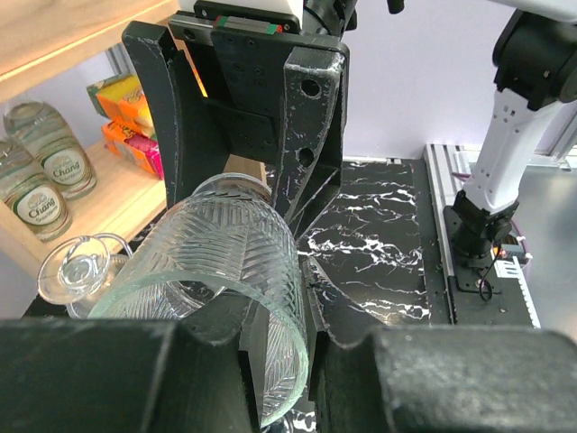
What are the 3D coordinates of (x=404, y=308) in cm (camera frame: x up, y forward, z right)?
(-15.1, 59.3, 19.4)

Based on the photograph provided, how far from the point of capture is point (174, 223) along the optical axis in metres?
0.131

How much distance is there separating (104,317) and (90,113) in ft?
2.212

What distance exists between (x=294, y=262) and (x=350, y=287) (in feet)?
1.669

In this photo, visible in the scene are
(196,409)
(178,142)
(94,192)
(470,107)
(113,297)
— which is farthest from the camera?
(470,107)

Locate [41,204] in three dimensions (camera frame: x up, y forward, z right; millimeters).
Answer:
(18, 410, -293)

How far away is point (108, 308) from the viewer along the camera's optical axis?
10.5cm

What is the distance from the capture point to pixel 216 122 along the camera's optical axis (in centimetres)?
20.7

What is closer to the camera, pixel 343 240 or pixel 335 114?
pixel 335 114

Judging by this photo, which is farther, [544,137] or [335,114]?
[544,137]

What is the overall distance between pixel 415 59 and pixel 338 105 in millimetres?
674

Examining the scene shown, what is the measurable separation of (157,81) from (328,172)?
9.9 cm

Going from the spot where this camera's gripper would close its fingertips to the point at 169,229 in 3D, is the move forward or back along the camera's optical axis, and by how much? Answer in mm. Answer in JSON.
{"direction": "back", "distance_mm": 22}

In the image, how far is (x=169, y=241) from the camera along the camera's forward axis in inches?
4.71

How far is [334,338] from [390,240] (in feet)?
2.141

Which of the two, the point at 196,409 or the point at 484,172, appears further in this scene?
the point at 484,172

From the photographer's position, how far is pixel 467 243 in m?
0.628

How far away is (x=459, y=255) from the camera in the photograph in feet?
2.115

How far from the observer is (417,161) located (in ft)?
2.811

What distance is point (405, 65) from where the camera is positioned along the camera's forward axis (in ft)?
2.397

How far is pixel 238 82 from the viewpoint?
0.559 ft

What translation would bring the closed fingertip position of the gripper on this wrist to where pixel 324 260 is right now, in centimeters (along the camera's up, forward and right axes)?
(-5.7, 51.7, 6.7)

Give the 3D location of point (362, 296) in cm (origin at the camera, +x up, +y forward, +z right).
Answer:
(-13.3, 61.2, 12.7)

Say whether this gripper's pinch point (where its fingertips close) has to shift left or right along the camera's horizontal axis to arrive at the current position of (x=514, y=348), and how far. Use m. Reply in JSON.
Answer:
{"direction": "right", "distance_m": 0.023}

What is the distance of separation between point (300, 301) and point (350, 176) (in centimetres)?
72.0

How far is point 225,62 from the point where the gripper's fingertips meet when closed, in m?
0.096

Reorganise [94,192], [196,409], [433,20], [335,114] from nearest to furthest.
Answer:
1. [196,409]
2. [335,114]
3. [94,192]
4. [433,20]
